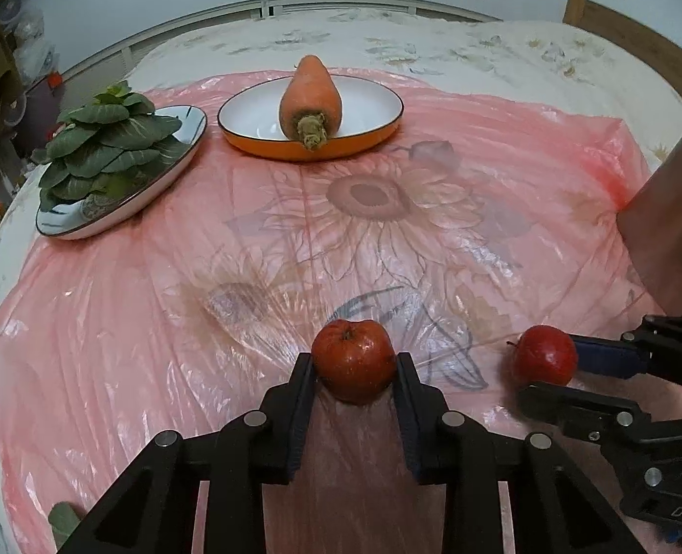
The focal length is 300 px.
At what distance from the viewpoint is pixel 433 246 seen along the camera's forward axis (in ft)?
0.530

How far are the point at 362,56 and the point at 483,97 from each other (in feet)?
0.704

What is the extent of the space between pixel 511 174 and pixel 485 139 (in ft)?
0.179

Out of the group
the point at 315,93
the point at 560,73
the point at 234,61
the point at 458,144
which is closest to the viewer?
the point at 315,93

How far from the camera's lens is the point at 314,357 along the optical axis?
4.33 inches

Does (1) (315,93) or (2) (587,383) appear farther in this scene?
(1) (315,93)

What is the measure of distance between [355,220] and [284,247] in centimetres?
4.4

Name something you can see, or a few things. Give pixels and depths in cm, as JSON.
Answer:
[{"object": "dark red apple", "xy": [353, 368], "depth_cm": 9.9}, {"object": "carrot", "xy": [311, 97], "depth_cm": 18.7}, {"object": "brighter red apple", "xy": [543, 354], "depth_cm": 9.9}, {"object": "orange dish", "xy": [252, 141], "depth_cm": 19.9}, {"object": "pink plastic sheet", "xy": [154, 307], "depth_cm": 13.1}]

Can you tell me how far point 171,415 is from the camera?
102mm

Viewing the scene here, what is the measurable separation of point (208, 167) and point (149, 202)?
0.052 m

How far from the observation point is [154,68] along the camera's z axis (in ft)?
1.488

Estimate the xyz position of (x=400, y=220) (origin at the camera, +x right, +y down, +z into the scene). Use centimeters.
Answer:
(3.5, -3.3, 17.2)

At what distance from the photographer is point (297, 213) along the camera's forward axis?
173 mm

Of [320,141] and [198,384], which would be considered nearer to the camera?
[198,384]

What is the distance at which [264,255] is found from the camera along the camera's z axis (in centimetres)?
15.4

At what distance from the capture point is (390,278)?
5.86 inches

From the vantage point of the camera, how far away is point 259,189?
186mm

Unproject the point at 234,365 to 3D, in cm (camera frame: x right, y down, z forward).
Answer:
(-4.6, 3.8, 11.8)
